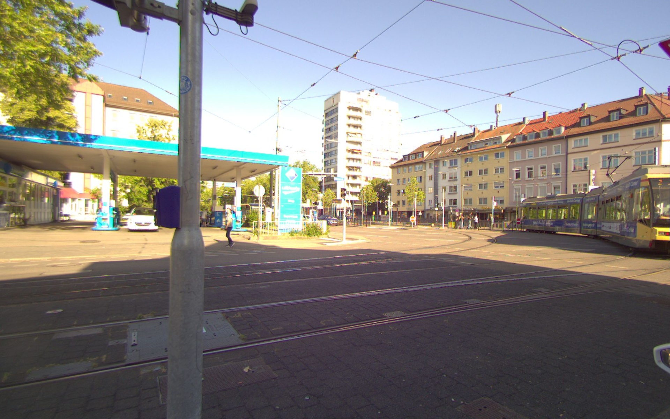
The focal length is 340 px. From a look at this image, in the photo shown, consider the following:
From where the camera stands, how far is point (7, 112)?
41.4 meters

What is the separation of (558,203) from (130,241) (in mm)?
35561

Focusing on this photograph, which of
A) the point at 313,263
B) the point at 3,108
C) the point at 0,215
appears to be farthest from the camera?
the point at 3,108

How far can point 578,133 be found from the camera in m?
53.2

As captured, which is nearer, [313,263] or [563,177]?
[313,263]

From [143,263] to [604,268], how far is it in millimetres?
12237

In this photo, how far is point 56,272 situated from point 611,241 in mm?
23453

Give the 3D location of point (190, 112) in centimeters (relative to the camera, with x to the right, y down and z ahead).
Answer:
(-71, -46, 166)

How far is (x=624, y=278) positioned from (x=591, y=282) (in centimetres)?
125

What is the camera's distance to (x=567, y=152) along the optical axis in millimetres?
54574

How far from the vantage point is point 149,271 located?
7559 mm

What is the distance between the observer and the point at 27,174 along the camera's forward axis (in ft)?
86.5

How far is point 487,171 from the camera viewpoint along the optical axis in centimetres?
6684

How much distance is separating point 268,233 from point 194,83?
16.9 meters

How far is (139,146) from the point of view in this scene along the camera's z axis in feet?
64.6

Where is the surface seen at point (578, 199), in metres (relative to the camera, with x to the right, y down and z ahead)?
(18.34, -0.95, 26.17)

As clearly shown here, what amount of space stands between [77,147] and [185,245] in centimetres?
1145

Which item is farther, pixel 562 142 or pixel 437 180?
pixel 437 180

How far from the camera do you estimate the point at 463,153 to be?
2823 inches

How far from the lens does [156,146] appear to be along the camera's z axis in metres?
20.1

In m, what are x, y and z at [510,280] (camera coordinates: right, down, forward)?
(3.62, 1.39, 7.19)

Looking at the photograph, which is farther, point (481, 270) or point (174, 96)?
point (481, 270)

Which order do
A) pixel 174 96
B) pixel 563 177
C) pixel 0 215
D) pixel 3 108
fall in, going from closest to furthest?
pixel 174 96 → pixel 0 215 → pixel 3 108 → pixel 563 177
